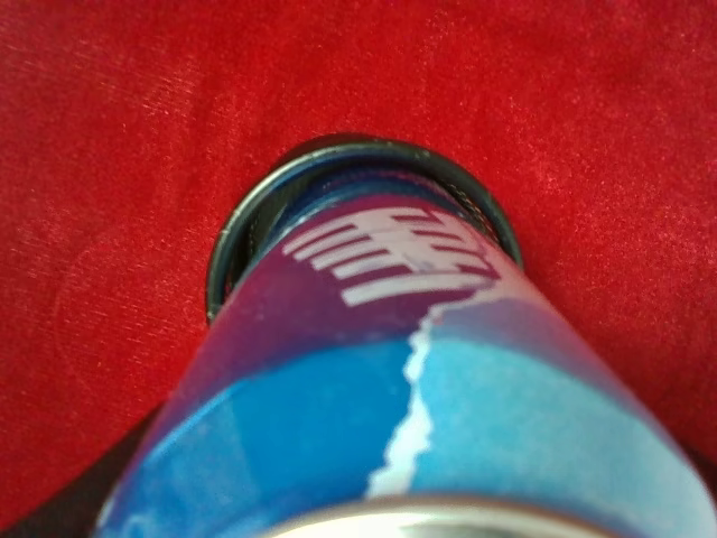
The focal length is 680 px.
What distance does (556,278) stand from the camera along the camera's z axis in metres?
0.297

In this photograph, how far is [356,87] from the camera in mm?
270

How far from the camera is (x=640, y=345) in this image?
1.008ft

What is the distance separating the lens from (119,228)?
0.275 metres

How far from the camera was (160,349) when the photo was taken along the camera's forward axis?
289 millimetres

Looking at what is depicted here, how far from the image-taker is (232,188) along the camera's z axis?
10.84 inches

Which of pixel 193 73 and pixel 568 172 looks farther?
pixel 568 172

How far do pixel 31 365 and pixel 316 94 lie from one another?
0.531 ft

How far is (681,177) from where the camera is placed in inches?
11.44

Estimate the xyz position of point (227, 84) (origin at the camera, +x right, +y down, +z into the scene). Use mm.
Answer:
(-52, -71, 265)

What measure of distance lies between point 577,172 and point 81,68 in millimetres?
200

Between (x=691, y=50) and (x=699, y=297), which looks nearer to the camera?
(x=691, y=50)

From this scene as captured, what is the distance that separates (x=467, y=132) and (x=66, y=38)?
0.157 meters

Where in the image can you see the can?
(425,381)

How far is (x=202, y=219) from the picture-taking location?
0.277 metres

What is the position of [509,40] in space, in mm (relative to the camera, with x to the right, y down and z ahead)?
(58, -90, 271)

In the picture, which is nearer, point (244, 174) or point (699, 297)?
point (244, 174)
